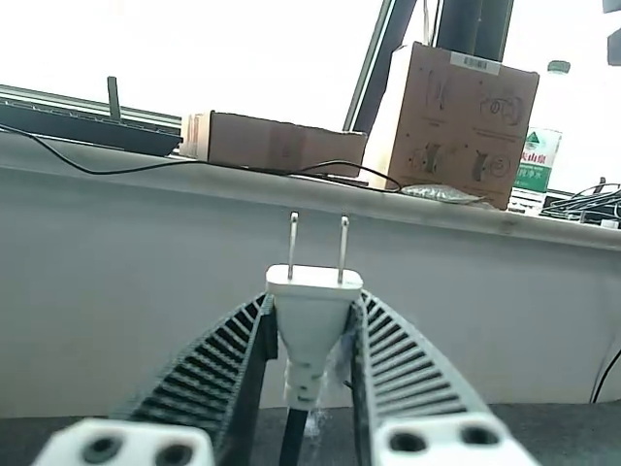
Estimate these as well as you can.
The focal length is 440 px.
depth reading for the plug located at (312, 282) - 0.130 m
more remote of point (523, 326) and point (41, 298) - Point (523, 326)
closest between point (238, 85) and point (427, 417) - Point (427, 417)
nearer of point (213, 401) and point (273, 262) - Point (213, 401)
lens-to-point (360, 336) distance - 0.108 m
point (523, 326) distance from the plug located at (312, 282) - 0.570 m
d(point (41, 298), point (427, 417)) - 0.420 m
